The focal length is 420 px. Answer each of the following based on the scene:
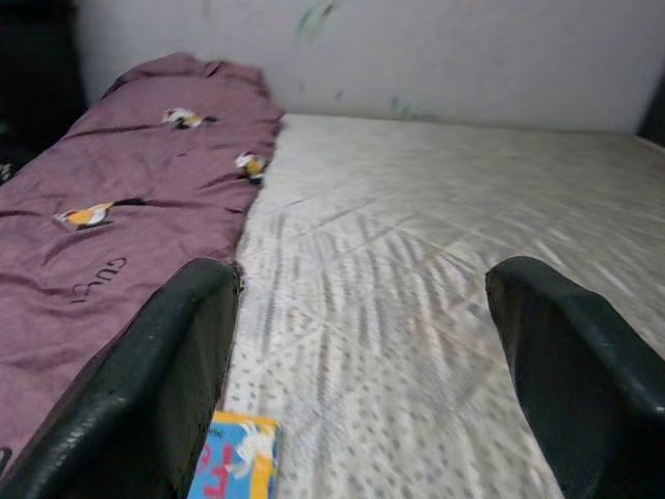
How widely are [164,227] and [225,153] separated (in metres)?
0.306

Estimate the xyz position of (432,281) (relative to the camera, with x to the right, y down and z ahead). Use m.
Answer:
(0.146, 0.052, 0.628)

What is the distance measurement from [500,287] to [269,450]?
33.6 cm

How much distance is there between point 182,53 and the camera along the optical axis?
4.055 ft

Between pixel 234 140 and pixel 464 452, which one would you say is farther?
pixel 234 140

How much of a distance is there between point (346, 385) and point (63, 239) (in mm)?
457

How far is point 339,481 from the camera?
0.368 m

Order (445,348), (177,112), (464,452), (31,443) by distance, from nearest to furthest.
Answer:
(31,443) < (464,452) < (445,348) < (177,112)

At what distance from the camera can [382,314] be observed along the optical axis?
1.824 ft

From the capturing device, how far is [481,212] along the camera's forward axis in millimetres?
832

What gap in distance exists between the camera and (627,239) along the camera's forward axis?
78.9 centimetres

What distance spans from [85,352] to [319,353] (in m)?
0.245

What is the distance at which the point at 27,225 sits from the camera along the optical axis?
0.643 meters

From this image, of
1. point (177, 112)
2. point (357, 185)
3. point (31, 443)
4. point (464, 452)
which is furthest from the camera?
point (177, 112)

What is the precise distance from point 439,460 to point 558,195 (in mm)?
739

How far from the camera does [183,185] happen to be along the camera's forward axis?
0.777 metres

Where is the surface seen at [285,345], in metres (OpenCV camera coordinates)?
(-0.057, 0.117, 0.497)

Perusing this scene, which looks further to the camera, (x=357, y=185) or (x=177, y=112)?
(x=177, y=112)

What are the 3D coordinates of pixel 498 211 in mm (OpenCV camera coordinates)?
(327, -69, 843)

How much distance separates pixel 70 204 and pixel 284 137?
0.561m

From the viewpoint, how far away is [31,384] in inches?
14.94

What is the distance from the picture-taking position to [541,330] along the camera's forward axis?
80 millimetres

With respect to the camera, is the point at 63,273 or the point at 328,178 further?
the point at 328,178
